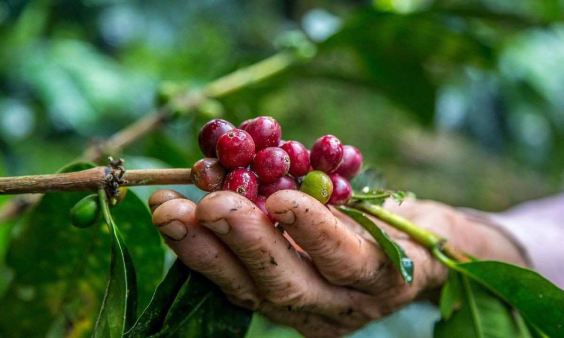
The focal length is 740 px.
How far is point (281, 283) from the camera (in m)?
0.29
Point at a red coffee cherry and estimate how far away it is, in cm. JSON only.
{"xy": [235, 149], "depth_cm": 27.4}
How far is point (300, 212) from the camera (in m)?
0.27
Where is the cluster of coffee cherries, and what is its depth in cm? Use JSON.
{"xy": [272, 162], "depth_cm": 27.7}
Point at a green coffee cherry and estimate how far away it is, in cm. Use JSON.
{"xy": [85, 211], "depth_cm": 28.0}
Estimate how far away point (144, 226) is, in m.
0.32
